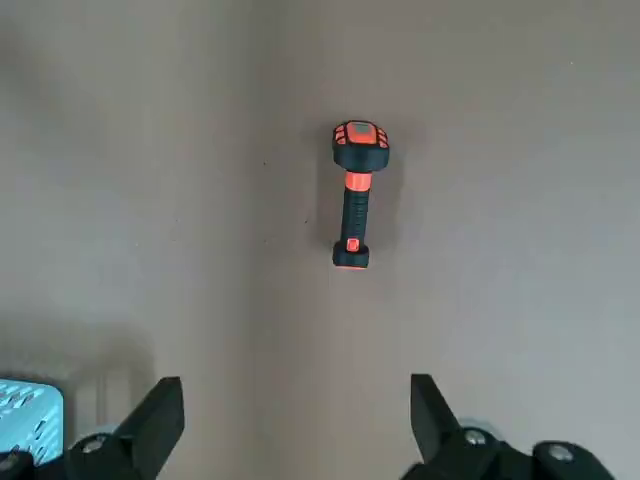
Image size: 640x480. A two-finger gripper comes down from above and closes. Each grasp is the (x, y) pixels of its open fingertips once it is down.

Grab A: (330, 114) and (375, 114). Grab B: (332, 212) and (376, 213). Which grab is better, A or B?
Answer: B

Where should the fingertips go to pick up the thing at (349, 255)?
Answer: [[335, 192], [376, 192]]

